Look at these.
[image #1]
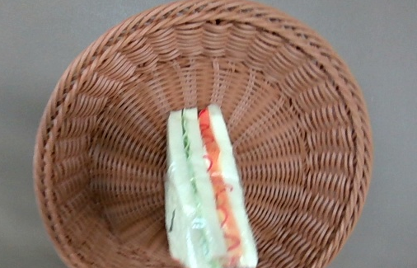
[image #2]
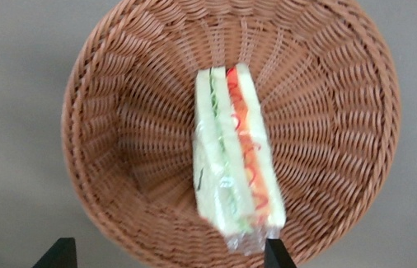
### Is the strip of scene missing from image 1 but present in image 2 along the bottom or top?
bottom

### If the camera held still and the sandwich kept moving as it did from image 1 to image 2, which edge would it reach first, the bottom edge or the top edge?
the top edge

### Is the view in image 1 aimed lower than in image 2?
no

